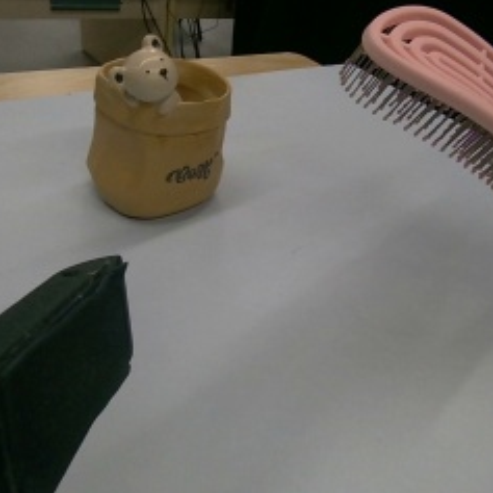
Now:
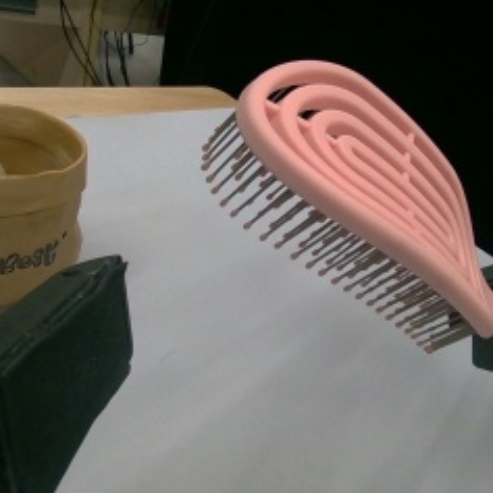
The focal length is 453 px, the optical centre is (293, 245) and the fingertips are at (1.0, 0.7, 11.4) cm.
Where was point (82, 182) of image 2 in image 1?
[228, 112]
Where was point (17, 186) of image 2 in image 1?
[192, 110]
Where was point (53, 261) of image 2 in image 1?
[208, 176]
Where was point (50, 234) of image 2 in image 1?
[208, 152]
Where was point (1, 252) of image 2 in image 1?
[178, 164]
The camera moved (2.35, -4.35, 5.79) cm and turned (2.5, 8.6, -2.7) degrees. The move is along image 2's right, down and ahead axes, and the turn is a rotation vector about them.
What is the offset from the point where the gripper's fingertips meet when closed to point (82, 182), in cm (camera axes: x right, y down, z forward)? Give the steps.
In image 1: (228, 112)
Lens distortion: small
Corrected for the turn = (228, 112) rotated by (-2.5, -8.6, 2.7) degrees = (164, 125)
Parallax in x = 164 - 82 = 82 px
Pixels from centre = 164 - 293 = -129 px
Depth = (focal length · move right - pixels from centre · move ahead) / parallax = (453 · 2.35 - (-129) · 5.79) / 82 = (1064.55 - (-746.91)) / 82 = 1811.46 / 82 = 22.1 cm
Right of the camera = (x - centre x) · depth / focal length = (82 - 293) · 22.1 / 453 = -10.3 cm
Down from the camera = (y - centre y) · depth / focal length = (182 - 245) · 22.1 / 453 = -3.1 cm
From the fingertips = (right, down, depth) - fingertips = (-10.3, -3.1, 22.1) - (1.0, 0.7, 11.4) = (-11.3, -3.8, 10.7) cm
Would the fingertips close on that exact spot? no
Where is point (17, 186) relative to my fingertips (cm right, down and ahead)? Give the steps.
In image 1: (192, 110)
Lens distortion: small
Corrected for the turn = (192, 110) rotated by (-2.5, -8.6, 2.7) degrees = (126, 119)
Parallax in x = 126 - 17 = 109 px
Pixels from centre = 126 - 293 = -167 px
Depth = (focal length · move right - pixels from centre · move ahead) / parallax = (453 · 2.35 - (-167) · 5.79) / 109 = (1064.55 - (-966.93)) / 109 = 2031.48 / 109 = 18.6 cm
Right of the camera ≈ -11.5 cm
Down from the camera ≈ -2.5 cm
From the fingertips = (right, down, depth) - fingertips = (-11.5, -2.5, 18.6) - (1.0, 0.7, 11.4) = (-12.5, -3.2, 7.2) cm
Would the fingertips close on that exact spot? no
